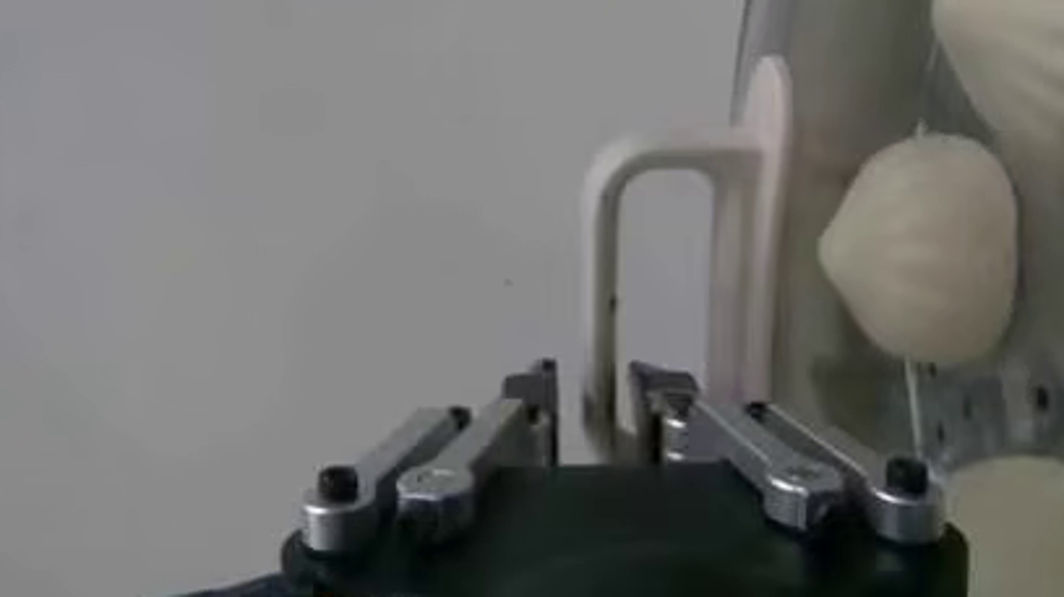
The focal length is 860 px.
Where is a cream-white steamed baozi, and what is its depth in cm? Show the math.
Pixel: (921, 233)
Opposite edges: (917, 136), (917, 361)
Apparent size = 361 − 136 = 225 px
Physical size ≈ 7.3 cm
Distance = focal length × physical size / apparent size = 860 × 7.3 / 225 = 27.9 cm
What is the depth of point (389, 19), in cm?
50.4
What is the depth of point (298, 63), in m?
0.505
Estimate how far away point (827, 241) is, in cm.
28.9
